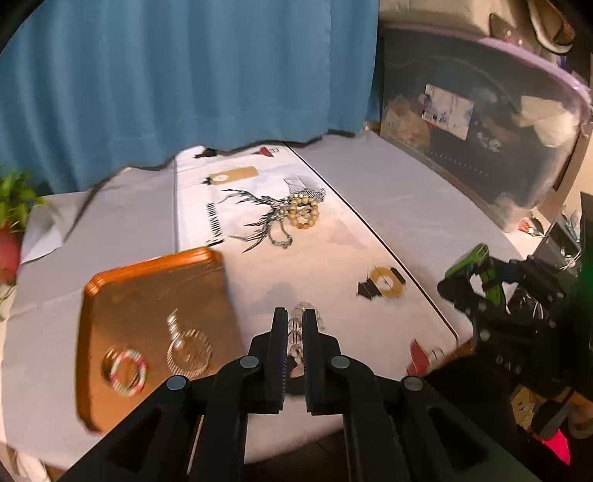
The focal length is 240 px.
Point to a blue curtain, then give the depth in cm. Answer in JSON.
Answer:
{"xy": [180, 76], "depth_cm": 44.7}

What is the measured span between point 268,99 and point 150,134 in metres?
0.31

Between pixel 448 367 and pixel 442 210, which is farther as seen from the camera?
pixel 442 210

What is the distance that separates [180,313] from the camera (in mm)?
278

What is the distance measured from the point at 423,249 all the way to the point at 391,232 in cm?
6.5

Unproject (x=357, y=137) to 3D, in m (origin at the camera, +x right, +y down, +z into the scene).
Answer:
(0.208, -0.357, 0.744)

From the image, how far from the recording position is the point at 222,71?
430 millimetres

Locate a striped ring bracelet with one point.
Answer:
[127, 372]

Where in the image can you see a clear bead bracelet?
(297, 331)

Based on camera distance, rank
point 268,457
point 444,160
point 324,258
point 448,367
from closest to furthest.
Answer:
point 268,457 → point 448,367 → point 324,258 → point 444,160

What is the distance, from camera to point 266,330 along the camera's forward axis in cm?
27.0

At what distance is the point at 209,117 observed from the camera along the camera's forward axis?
528 millimetres

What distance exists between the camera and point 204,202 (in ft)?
1.49

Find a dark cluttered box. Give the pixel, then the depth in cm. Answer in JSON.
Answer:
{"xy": [471, 118], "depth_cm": 40.5}

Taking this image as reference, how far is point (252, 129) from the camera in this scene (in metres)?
0.58

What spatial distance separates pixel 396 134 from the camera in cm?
70.0

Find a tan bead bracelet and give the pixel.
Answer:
(304, 212)

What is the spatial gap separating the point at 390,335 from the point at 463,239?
11.11 inches

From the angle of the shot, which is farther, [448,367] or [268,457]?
[448,367]

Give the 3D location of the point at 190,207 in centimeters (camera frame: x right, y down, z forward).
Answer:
(-21.2, -6.9, 44.2)

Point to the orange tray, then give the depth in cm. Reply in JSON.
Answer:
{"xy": [149, 300], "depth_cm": 28.8}

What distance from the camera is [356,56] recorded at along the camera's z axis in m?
0.52

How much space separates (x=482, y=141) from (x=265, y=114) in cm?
55.6
